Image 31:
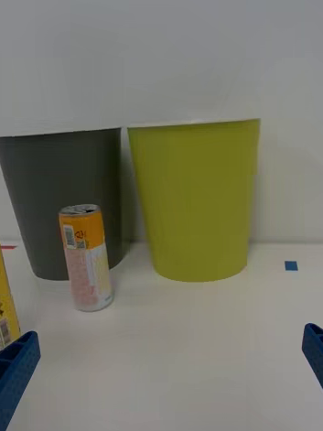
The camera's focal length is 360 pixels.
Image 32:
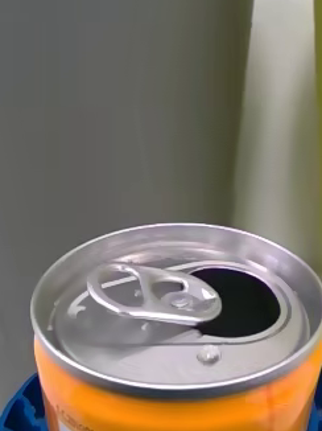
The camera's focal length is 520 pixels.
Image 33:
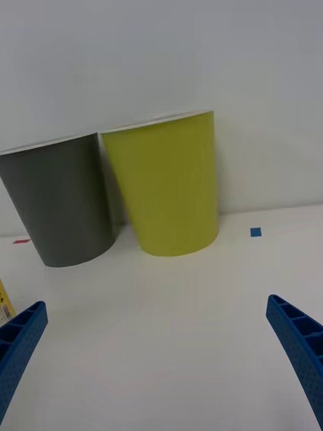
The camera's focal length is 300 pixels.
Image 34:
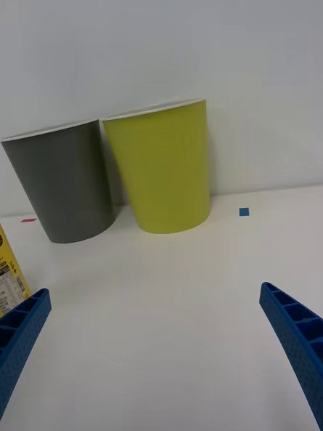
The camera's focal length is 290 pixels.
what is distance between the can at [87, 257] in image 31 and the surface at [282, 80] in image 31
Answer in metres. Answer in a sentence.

Going straight from the can at [87, 257] in image 31 to the surface at [282, 80] in image 31 covers 0.424 metres.

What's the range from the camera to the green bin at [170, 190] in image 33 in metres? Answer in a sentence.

From the lens, the green bin at [170, 190] in image 33 is about 0.486 metres away.

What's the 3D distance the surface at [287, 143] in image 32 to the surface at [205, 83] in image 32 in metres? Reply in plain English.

Straight-line distance, the surface at [287, 143] in image 32 to the surface at [205, 83] in image 32: 0.162 metres.

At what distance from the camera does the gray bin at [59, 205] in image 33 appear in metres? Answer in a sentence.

The distance from the camera to the gray bin at [59, 205] in image 33 is 0.519 metres.

